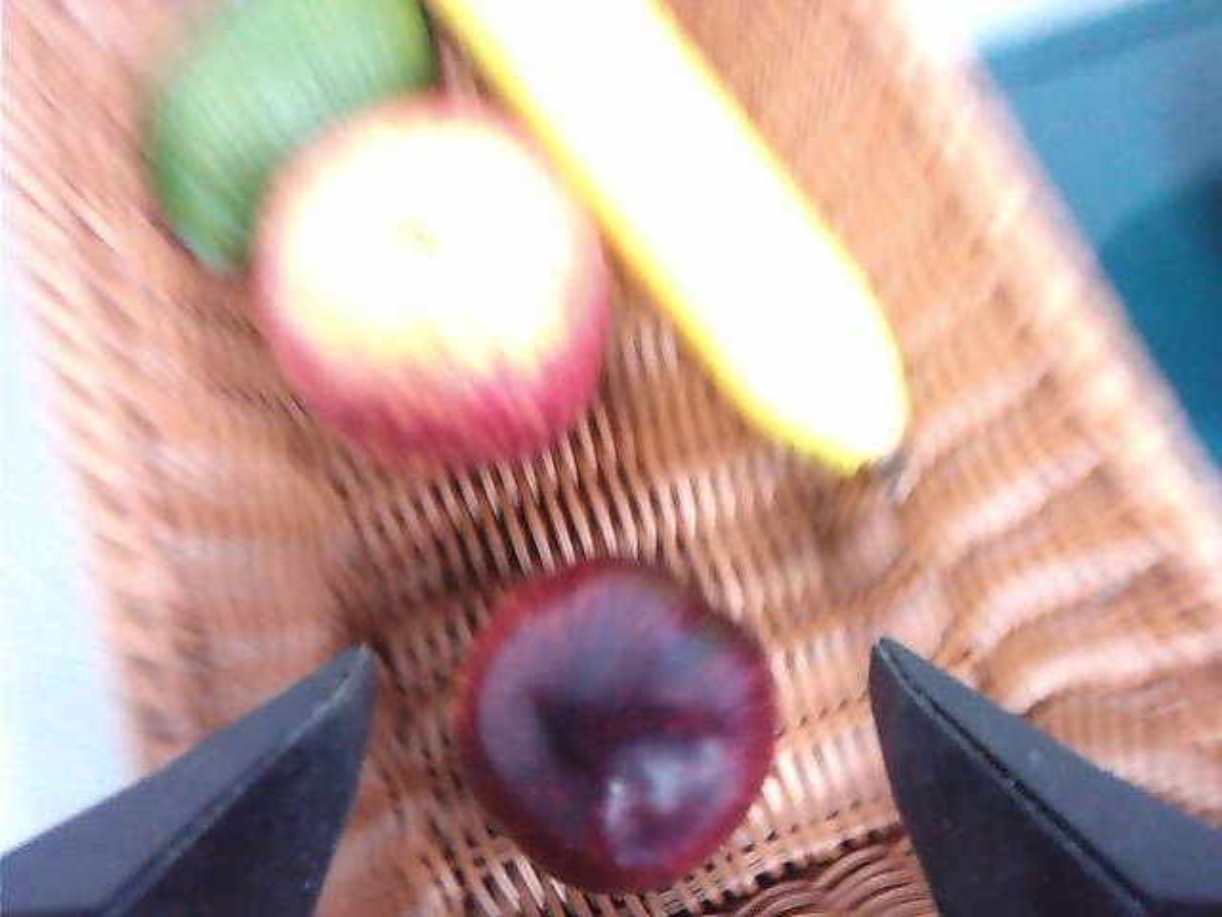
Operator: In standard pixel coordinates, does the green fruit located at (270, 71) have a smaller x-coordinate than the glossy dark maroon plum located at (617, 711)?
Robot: yes
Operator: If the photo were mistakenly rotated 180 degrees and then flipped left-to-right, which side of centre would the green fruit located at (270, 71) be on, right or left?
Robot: left
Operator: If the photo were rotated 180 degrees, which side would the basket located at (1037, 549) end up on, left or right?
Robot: left
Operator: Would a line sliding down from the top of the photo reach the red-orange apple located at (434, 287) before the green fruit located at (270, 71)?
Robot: no
